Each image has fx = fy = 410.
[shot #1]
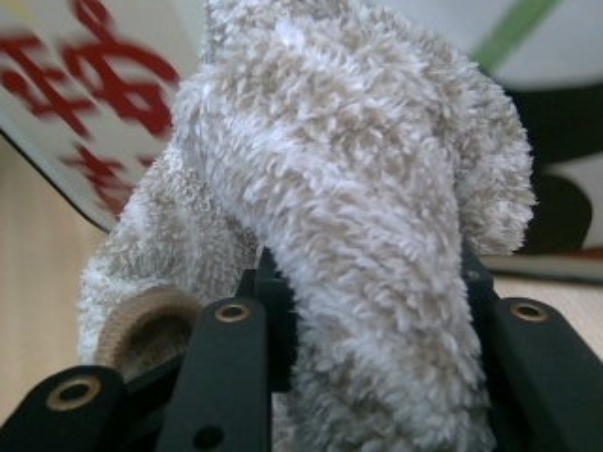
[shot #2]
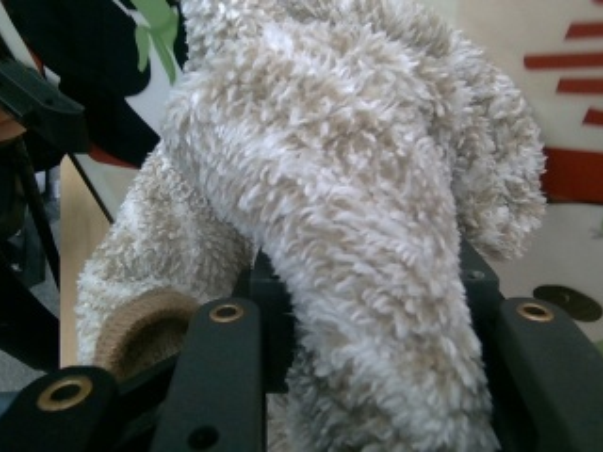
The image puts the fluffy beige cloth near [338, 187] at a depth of 75 millimeters.
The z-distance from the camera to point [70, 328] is 340 millimeters.
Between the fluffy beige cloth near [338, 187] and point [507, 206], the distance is 49 millimeters.
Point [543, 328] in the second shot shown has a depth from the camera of 66 millimeters.
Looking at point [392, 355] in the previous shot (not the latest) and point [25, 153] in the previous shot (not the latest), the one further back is point [25, 153] in the previous shot (not the latest).
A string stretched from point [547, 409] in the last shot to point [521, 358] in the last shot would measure 10 millimeters.
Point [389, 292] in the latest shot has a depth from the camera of 68 millimeters.
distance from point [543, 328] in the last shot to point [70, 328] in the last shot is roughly 362 millimeters
